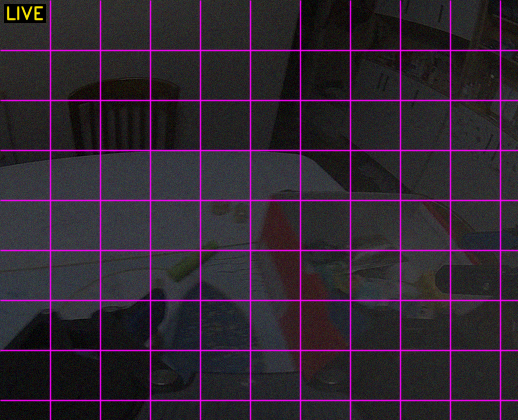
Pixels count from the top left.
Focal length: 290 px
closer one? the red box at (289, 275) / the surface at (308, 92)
That would be the red box at (289, 275).
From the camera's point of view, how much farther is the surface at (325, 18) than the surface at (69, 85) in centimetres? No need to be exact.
The surface at (325, 18) sits 159 cm further back.
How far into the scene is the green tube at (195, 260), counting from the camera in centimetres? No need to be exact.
Estimated at 36 cm.
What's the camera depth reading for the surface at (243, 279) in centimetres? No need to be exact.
It's 37 cm away.
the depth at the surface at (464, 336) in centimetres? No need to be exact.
Looks like 7 cm.
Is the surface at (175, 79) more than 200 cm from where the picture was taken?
no
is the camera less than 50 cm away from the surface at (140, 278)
yes
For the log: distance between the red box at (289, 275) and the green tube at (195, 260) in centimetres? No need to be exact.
Around 13 cm.
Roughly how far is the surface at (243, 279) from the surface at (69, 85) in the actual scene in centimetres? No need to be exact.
They're about 111 cm apart.
